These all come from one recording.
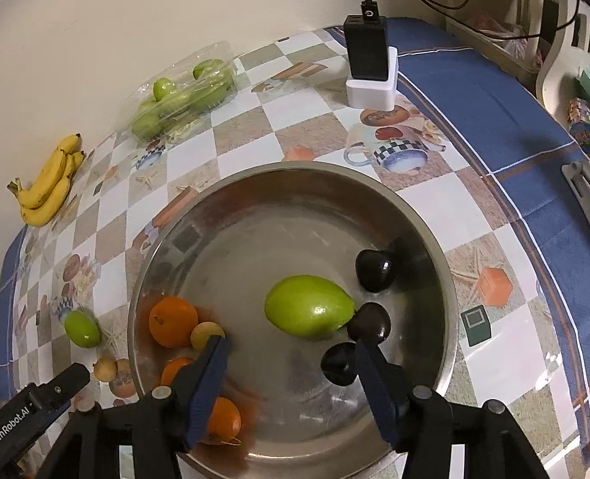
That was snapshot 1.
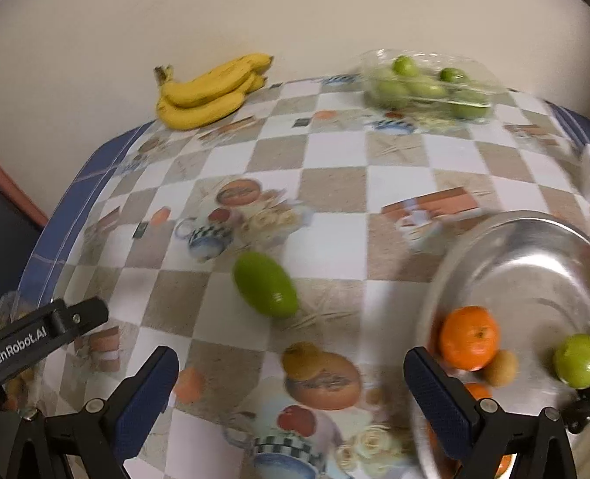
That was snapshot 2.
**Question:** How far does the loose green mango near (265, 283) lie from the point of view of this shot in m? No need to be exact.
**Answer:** 0.18 m

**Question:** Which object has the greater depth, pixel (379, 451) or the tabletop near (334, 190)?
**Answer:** The tabletop near (334, 190)

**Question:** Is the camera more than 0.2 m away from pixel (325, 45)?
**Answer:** Yes

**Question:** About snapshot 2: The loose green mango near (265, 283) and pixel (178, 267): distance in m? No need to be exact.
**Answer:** 0.12 m

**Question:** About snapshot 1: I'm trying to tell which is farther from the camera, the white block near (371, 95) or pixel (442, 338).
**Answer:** The white block near (371, 95)

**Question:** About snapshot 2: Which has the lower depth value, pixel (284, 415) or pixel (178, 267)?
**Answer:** Pixel (284, 415)

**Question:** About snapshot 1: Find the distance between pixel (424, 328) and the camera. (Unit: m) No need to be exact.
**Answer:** 0.14 m

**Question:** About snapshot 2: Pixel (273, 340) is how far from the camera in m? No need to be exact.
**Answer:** 0.18 m

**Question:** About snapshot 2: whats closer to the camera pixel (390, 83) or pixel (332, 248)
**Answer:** Pixel (332, 248)

